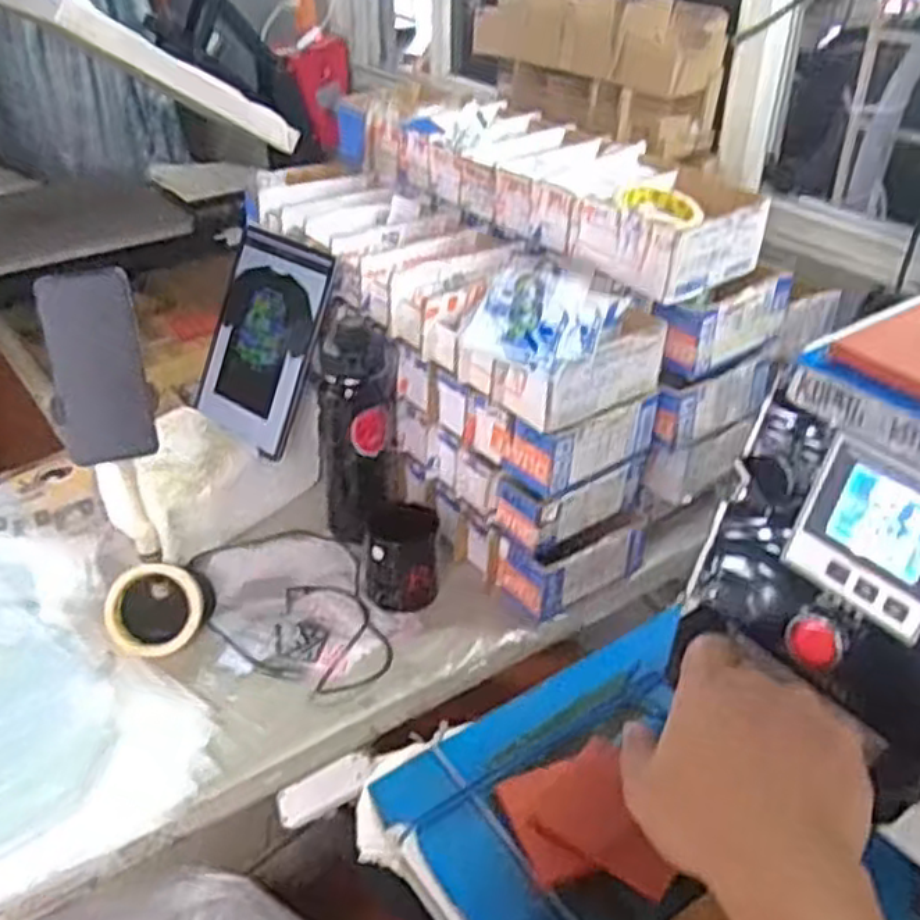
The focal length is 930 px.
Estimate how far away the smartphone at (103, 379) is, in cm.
84.5
